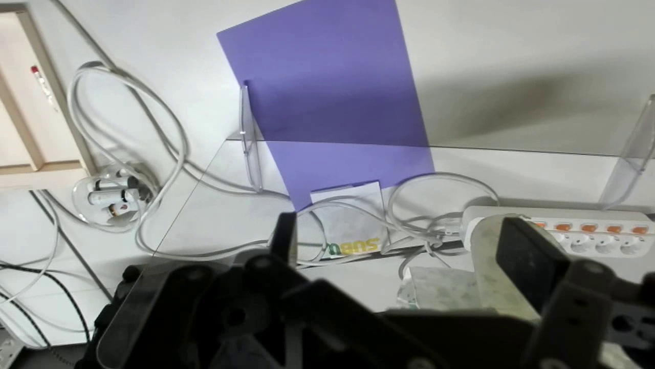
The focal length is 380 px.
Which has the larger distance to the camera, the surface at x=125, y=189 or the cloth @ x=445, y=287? The surface at x=125, y=189
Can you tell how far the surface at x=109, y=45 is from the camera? Approximately 57.2 cm
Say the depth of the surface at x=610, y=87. Approximately 55.2 cm
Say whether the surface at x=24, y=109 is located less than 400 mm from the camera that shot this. No
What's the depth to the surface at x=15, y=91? Approximately 61.0 cm
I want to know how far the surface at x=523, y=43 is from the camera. Approximately 52.8 cm
